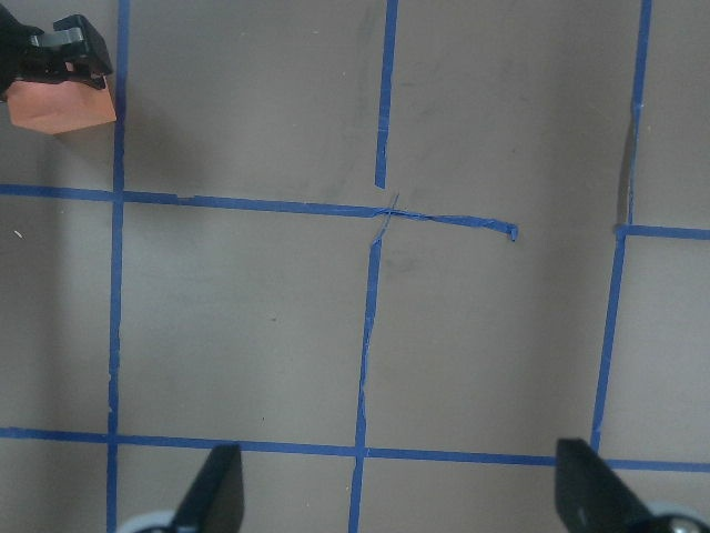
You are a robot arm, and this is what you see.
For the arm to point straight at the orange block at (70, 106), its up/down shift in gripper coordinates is 16.1 cm up.
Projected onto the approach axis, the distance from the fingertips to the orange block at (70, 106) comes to 26.9 cm.
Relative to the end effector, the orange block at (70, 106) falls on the left.
